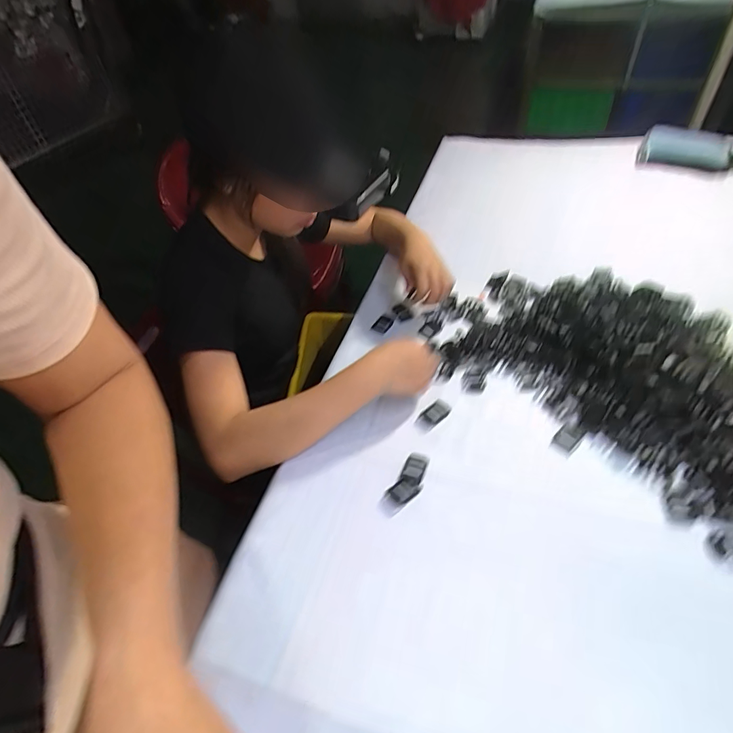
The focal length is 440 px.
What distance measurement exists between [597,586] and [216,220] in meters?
0.63

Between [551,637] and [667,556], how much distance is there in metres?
0.15

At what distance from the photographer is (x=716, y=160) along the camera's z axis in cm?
104.6

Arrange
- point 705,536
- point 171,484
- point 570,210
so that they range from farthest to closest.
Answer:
point 570,210 > point 705,536 > point 171,484

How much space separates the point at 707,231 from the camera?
114.4 cm

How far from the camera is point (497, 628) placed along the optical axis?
419mm

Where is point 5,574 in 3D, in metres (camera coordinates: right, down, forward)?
(-0.204, 0.118, 0.249)

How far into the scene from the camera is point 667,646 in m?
0.40

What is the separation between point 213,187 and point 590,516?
1.966ft

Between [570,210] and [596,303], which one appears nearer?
[596,303]

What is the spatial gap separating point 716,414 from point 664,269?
3.021 feet

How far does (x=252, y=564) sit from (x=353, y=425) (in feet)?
0.65

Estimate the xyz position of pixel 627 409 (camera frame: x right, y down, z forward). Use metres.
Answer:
(0.320, 0.053, 0.541)

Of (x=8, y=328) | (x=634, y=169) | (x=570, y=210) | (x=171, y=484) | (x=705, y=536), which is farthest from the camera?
(x=570, y=210)

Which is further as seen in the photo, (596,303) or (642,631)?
(596,303)

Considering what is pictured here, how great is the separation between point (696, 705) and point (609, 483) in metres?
0.20

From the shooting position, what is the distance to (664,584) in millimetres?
433

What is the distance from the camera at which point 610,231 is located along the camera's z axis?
1249 mm

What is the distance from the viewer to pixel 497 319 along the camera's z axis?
692mm

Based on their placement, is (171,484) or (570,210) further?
(570,210)

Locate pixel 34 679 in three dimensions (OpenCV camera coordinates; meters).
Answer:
(-0.176, 0.166, 0.234)

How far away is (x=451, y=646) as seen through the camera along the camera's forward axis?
412 millimetres

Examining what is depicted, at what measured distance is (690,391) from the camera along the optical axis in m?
0.54
